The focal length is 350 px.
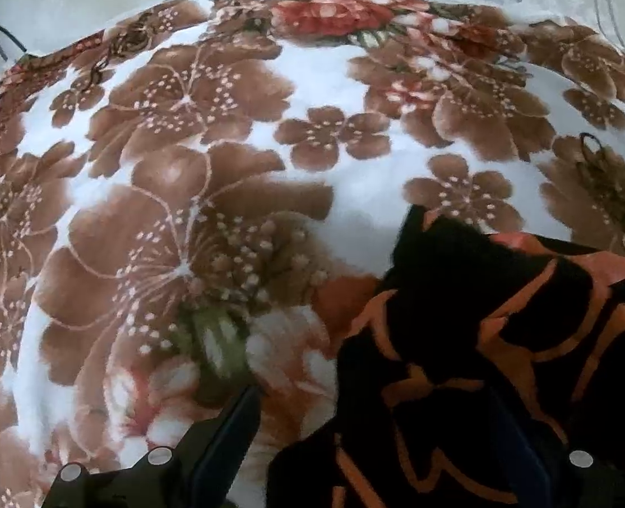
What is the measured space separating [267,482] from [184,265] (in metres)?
0.12

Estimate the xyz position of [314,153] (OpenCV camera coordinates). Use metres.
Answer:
(0.000, -0.073, 0.246)

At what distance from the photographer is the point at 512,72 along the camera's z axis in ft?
1.03

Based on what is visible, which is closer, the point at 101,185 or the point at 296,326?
the point at 296,326

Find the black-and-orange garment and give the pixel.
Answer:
(533, 379)

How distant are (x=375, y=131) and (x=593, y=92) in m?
0.32

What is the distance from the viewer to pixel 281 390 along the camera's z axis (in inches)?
6.02

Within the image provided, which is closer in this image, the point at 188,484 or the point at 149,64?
the point at 188,484

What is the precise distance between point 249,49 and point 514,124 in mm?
270

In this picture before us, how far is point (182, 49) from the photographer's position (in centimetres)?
31.8

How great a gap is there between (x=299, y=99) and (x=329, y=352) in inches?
8.43

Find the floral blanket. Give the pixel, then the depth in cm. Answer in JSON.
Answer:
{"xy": [197, 200], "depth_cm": 21.7}

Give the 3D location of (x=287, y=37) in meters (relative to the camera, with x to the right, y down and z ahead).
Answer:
(-0.035, -0.227, 0.311)

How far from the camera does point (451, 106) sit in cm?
27.4

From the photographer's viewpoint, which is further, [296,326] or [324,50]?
[324,50]

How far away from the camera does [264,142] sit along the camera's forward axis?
25.2 cm

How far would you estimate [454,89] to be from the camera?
28.4 centimetres

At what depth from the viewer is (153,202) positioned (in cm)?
21.9

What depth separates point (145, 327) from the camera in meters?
0.17
